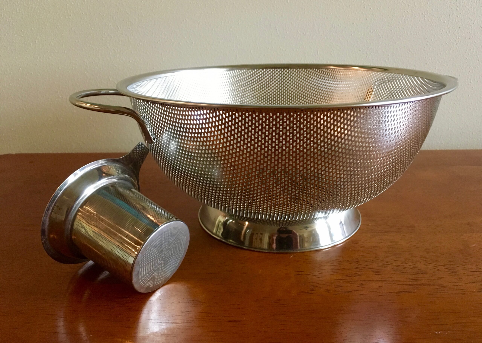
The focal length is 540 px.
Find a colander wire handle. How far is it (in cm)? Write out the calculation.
Position in the image: (110, 108)
Endpoints: (73, 93), (155, 138)
Apparent size = √((155 − 73)² + (138 − 93)²) = 94 px
Physical size ≈ 6.5 cm
Depth = focal length × physical size ÷ apparent size = 540 × 6.5 ÷ 94 = 37.3 cm
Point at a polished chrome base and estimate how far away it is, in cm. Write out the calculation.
Position in the image: (280, 235)
Endpoints: (203, 228), (354, 232)
Apparent size = √((354 − 203)² + (232 − 228)²) = 151 px
Physical size ≈ 11.4 cm
Depth = focal length × physical size ÷ apparent size = 540 × 11.4 ÷ 151 = 40.8 cm
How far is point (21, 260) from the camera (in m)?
0.393
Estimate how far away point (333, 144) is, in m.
0.340
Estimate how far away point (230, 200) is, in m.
0.376
